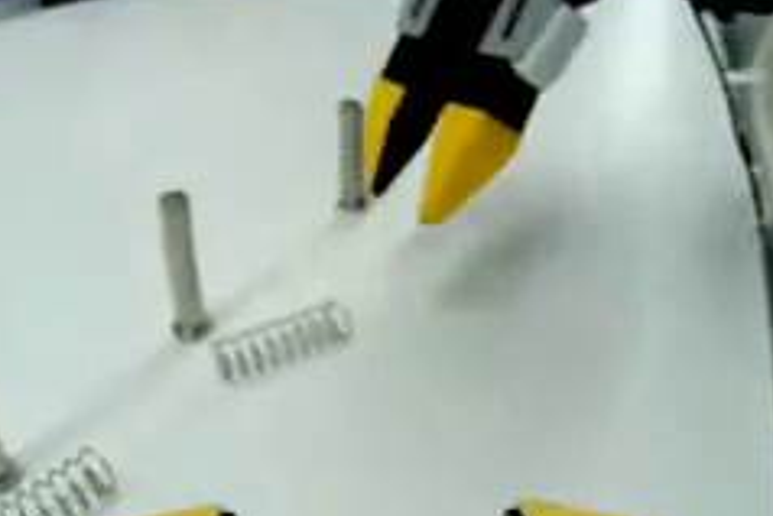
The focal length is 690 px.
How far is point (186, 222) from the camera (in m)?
0.240
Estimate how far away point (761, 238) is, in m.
0.330
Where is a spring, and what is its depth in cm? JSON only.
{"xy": [313, 332], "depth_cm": 26.0}
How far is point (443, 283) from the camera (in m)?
0.295
